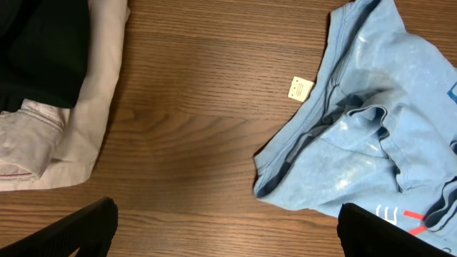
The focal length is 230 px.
how far in front of the tool tip is the beige garment at (x=67, y=172), along the approach
A) 6.4 cm
B) 12.1 cm
B
What is the depth gap between the gripper fingertips and the black garment at (x=45, y=25), along the approach direction only?
A) 10.0 cm
B) 21.0 cm
A
How far must I push the gripper forward so the fingertips line up with the pale blue fabric at (x=362, y=150)?
A) 16.1 cm
B) 26.8 cm
A
Looking at the image, is the black garment at (x=45, y=25) situated on the gripper's left or right?
A) right
B) left
B
gripper has to go right for the beige garment at (x=67, y=172)?
A) Yes
B) No
B
My camera shows the black garment at (x=45, y=25); should I move up or down in this frame to point straight at it?
A) up
B) down
A
hmm, the pale blue fabric at (x=362, y=150)... left of my hand or right?
A) right
B) left
A
